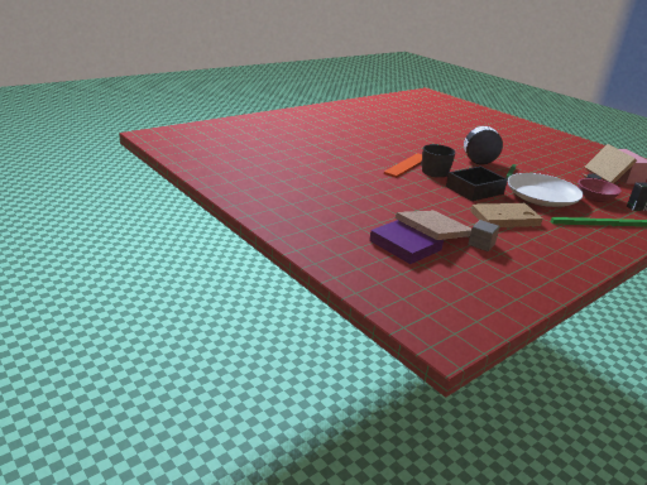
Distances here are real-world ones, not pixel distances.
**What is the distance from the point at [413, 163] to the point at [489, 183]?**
203 millimetres.

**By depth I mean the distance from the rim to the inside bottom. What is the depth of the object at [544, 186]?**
21 millimetres.

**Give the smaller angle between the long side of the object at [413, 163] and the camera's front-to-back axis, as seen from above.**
33 deg.

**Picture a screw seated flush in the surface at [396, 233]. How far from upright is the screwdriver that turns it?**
0 deg.

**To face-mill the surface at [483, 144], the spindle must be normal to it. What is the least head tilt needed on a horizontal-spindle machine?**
0 deg.

